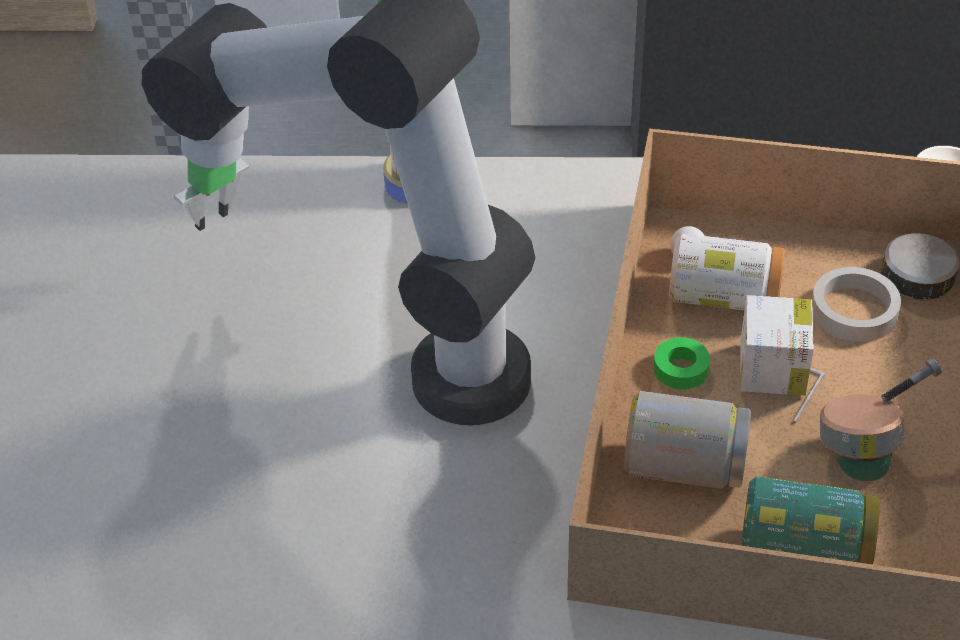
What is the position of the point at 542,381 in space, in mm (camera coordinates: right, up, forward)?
(70, -69, 1822)

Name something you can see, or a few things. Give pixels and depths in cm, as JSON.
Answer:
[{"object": "bolt", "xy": [913, 380], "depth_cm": 170.5}, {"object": "jar", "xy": [686, 440], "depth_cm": 165.0}]

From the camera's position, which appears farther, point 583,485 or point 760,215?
point 760,215

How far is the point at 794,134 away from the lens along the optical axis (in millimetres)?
3269

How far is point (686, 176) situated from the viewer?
197.5cm

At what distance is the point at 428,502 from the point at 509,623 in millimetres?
172

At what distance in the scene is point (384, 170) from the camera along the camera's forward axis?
203.4cm

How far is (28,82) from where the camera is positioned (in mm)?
3756

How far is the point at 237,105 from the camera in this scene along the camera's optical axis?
1.682 metres

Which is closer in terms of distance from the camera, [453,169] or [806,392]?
[453,169]

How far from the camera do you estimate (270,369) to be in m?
1.844

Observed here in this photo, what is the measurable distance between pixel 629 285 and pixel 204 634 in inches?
24.45

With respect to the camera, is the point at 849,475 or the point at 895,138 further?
the point at 895,138

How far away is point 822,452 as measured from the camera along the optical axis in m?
1.737

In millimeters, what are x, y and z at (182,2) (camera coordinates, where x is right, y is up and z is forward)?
(-570, 609, 3132)

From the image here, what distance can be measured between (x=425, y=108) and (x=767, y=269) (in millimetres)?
498

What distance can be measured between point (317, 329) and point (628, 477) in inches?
16.26

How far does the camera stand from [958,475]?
171.0cm
